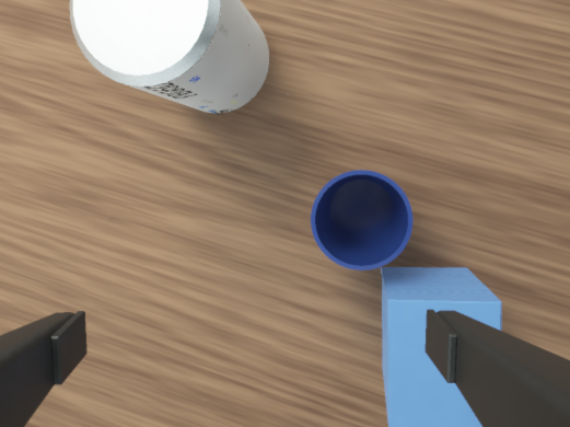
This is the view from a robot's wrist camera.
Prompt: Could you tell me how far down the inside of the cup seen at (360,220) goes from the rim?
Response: about 60 mm

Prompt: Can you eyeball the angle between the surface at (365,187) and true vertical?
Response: about 90 degrees

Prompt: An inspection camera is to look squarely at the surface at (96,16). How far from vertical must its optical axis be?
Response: about 0 degrees

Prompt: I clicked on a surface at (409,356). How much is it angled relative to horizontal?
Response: about 0 degrees

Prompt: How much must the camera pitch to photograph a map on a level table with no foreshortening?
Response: about 10 degrees

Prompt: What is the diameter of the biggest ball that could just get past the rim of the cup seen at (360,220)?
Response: about 46 mm

